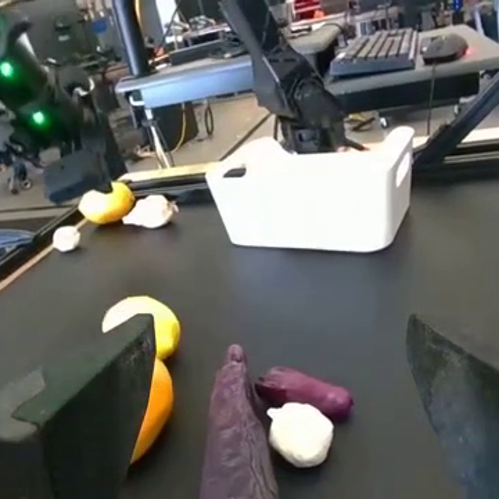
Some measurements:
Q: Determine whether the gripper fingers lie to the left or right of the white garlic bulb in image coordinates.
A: left
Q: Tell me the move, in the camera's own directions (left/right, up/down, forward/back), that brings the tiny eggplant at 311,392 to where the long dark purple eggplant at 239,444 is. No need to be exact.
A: 4 cm to the left, 1 cm down, 4 cm back
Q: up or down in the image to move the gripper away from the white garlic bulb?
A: up
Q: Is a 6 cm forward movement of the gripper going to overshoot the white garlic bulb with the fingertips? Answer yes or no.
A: no
